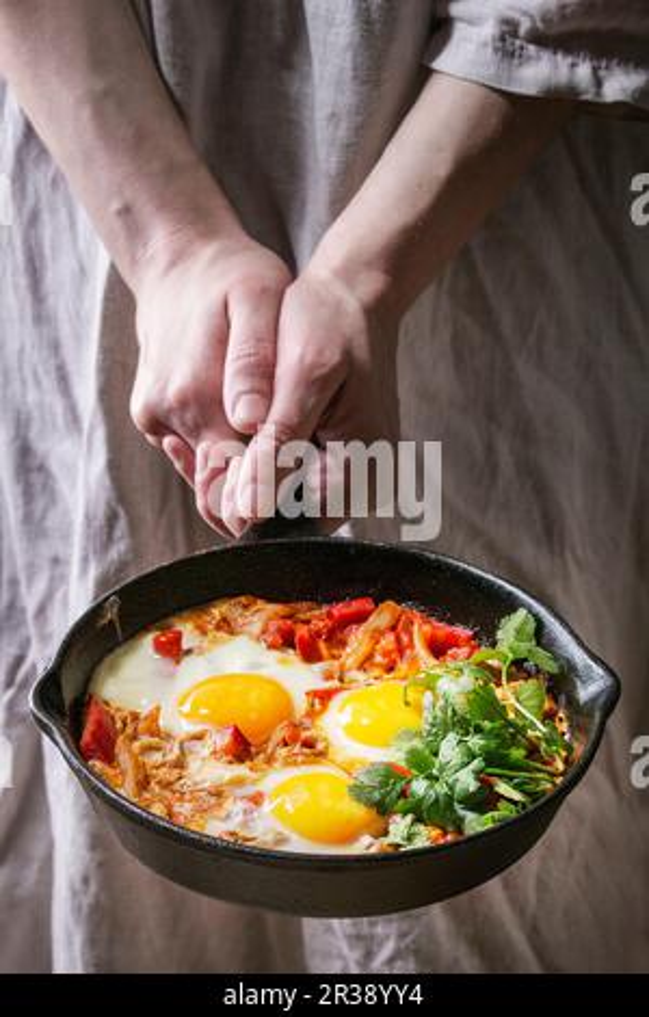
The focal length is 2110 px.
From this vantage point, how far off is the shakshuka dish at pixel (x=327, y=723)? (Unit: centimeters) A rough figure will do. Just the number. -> 91
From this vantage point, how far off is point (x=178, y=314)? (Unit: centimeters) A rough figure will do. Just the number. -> 99
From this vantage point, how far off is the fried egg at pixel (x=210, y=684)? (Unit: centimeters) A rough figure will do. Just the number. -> 92
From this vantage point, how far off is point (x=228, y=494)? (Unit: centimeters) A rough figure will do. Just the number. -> 94
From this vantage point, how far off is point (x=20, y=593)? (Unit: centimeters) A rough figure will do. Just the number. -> 126
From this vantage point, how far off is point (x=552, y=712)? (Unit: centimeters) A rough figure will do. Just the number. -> 90
